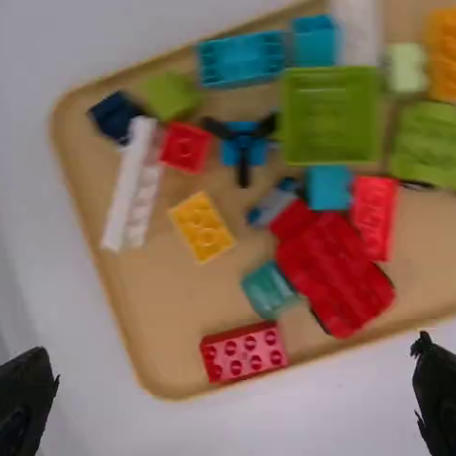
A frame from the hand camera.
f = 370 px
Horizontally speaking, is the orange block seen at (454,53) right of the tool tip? Yes.
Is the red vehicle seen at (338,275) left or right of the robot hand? Right.
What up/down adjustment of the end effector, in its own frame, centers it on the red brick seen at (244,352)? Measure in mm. 138 mm down.
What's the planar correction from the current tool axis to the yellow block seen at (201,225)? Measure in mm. 23 mm to the left, 46 mm down.
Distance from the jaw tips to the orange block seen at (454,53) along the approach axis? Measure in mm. 221 mm.
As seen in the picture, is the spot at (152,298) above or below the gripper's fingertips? Above.
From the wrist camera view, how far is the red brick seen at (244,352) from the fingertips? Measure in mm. 202 mm.
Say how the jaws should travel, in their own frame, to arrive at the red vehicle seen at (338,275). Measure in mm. 76 mm to the right, 74 mm down, 156 mm forward.
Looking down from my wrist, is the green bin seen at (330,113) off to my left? No.
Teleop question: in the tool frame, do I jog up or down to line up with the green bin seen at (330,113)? Up.
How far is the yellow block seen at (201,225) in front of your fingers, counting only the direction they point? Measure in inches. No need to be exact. 7 in.
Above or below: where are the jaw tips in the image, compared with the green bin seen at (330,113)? Below.
